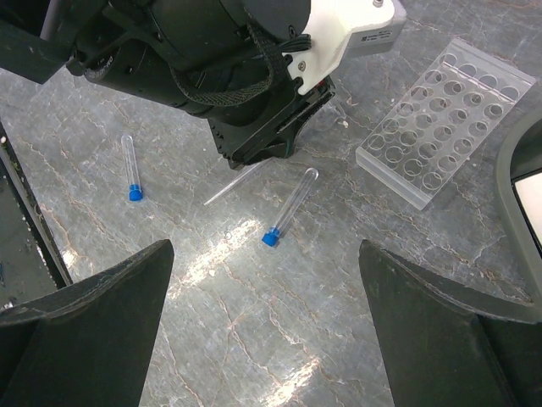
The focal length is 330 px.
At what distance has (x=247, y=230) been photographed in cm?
34.0

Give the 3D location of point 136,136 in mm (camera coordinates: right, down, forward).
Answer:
(-162, -82, 403)

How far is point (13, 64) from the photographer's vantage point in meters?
0.14

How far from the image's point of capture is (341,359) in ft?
0.96

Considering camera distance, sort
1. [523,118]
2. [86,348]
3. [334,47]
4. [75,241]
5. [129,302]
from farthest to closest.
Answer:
[75,241] > [523,118] > [334,47] > [129,302] > [86,348]

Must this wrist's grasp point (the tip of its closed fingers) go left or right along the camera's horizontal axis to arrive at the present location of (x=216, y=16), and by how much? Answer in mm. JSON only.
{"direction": "left", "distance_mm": 18}

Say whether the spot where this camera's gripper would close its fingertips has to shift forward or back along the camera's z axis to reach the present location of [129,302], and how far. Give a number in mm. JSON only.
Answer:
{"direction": "back", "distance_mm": 45}

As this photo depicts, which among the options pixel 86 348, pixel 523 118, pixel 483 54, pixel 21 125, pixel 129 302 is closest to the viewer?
pixel 86 348

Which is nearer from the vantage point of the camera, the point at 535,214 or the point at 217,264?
the point at 535,214

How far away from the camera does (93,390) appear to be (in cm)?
8.3

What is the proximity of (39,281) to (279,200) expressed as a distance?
310mm

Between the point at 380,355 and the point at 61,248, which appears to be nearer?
the point at 380,355

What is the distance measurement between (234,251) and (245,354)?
0.323 ft

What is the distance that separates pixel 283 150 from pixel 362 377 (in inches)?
8.38

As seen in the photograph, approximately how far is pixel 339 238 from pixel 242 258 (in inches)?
3.85

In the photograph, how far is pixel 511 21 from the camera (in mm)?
312

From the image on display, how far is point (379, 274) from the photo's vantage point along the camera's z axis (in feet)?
0.41

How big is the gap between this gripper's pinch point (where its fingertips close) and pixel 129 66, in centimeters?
11.2

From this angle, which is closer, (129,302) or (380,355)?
(129,302)

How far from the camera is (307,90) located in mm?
209

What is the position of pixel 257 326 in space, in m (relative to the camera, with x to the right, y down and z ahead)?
(-0.011, 0.116, 0.317)

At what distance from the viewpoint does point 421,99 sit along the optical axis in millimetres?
288

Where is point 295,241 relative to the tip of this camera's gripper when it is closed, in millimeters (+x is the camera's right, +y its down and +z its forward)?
(28, 15, 175)

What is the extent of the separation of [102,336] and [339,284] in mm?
246

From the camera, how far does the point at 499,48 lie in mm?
310

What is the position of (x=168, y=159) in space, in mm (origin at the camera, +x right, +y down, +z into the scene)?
(-117, -51, 384)

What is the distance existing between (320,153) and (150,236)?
0.21 meters
